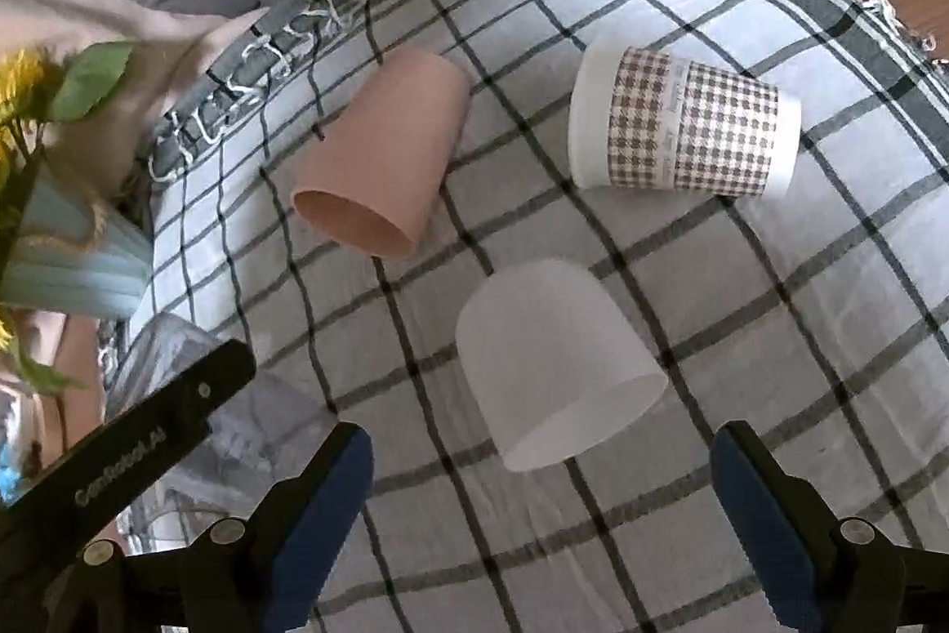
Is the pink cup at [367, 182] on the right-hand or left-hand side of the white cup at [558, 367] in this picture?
left
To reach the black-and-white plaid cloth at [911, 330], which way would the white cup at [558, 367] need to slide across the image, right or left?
right
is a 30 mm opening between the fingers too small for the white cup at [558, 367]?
yes
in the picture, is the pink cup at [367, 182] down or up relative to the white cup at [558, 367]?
up
